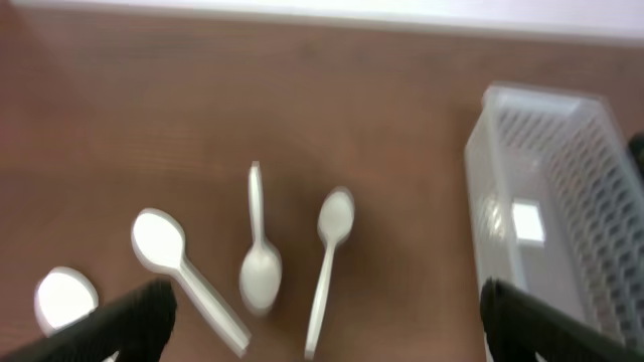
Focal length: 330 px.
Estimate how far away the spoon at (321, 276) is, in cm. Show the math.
Real size ≈ 16.0 cm
Edges: (307, 335), (343, 188)
Size in the image = √((343 - 307)² + (335 - 188)²) = 151 px
Distance from the camera = focal length · real size / size in the image = 330 · 16.0 / 151 = 35.0 cm
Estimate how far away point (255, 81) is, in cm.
47.2
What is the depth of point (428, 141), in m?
0.427
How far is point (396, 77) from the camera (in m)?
0.490
